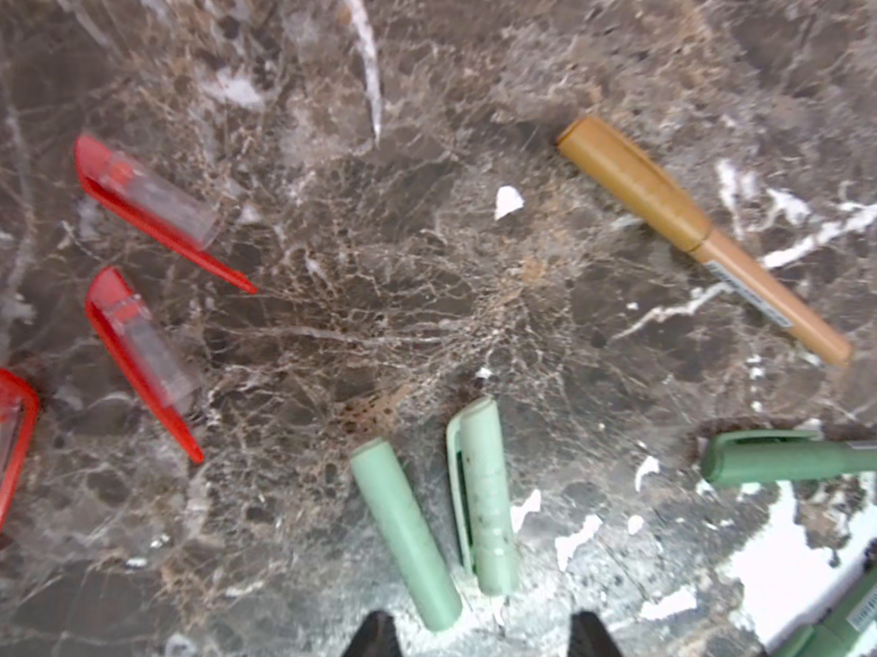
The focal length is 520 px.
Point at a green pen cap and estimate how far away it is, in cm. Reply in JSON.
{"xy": [376, 468], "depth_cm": 14.6}
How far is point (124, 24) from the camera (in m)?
0.14
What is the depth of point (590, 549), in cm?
18.6
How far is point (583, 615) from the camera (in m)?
0.09
